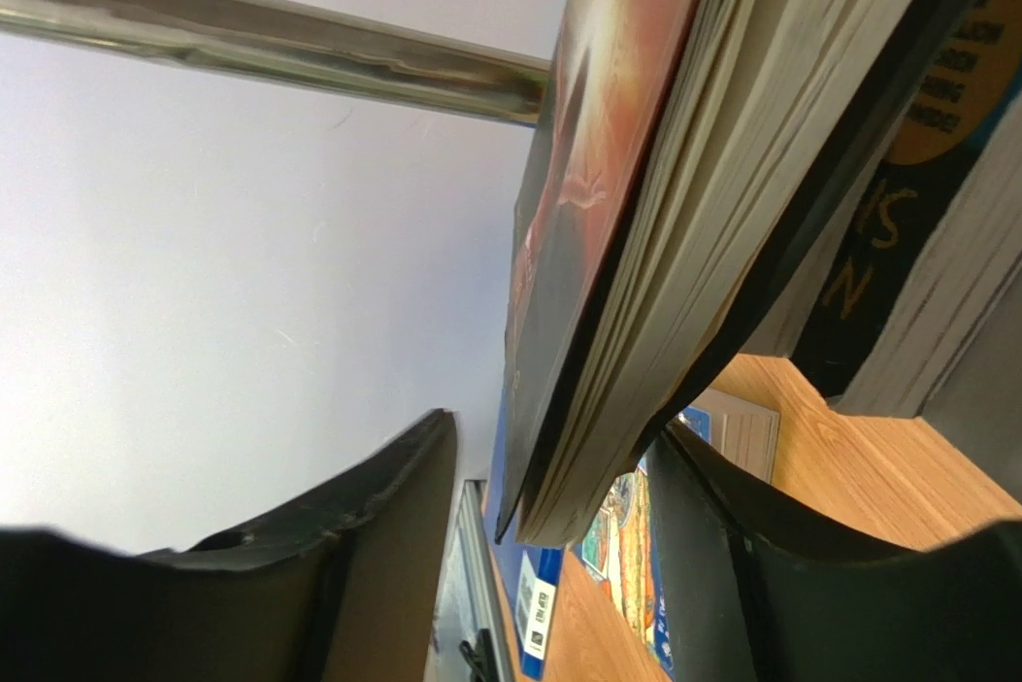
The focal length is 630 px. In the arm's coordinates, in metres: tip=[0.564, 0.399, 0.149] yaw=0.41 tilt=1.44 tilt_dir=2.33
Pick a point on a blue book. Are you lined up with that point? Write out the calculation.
Blue book: at (531, 564)
Spot straight below the gripper: (932, 446)
Gap right in the image ≈ -0.386 m
Gap up in the image ≈ -0.040 m
Image right, in the arm's axes = (cos(yaw), sin(yaw)) = (cos(0.41), sin(0.41)) = (0.917, 0.399)
Image up, in the arm's axes = (-sin(yaw), cos(yaw)) = (-0.399, 0.917)
Move = gap right · image right + gap up · image up = -0.386 · (0.917, 0.399) + (-0.040) · (-0.399, 0.917) = (-0.338, -0.191) m
Target = tip + move = (0.564, 0.399) + (-0.338, -0.191) = (0.226, 0.208) m
Distance to move = √((-0.338)² + (-0.191)²) = 0.388 m
Lined up (within 0.02 m)? 0.388 ≥ 0.02, so no
